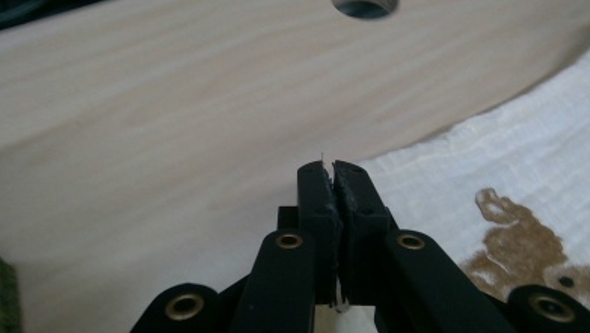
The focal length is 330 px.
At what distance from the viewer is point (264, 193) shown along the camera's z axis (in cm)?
16.2

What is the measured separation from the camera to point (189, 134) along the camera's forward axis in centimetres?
17.8

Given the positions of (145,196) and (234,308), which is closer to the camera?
(234,308)

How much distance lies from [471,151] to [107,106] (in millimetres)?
204

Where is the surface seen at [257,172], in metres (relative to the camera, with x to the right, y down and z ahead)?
(-0.019, 0.003, 0.167)

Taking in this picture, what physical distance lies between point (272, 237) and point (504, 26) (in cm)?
24.0

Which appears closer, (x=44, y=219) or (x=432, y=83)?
(x=44, y=219)

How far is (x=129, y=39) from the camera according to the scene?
8.44 inches

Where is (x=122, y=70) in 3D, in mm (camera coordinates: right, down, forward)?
(-105, -59, 201)

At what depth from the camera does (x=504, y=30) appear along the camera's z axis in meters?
0.221

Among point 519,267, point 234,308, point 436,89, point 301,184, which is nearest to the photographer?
point 234,308

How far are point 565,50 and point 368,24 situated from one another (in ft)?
0.424

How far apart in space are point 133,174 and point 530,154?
8.22 inches

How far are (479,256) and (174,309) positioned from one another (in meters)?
0.139

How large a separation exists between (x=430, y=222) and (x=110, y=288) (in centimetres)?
14.7

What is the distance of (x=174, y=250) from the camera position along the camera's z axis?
148 mm

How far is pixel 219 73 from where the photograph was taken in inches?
7.89

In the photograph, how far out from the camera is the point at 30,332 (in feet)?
0.435

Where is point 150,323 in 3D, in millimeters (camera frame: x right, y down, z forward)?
(-24, 26, 54)

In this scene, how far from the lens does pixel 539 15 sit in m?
0.228

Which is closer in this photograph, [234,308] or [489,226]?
[234,308]

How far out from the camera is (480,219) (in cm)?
15.5

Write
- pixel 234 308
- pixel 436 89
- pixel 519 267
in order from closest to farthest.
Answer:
pixel 234 308 → pixel 519 267 → pixel 436 89
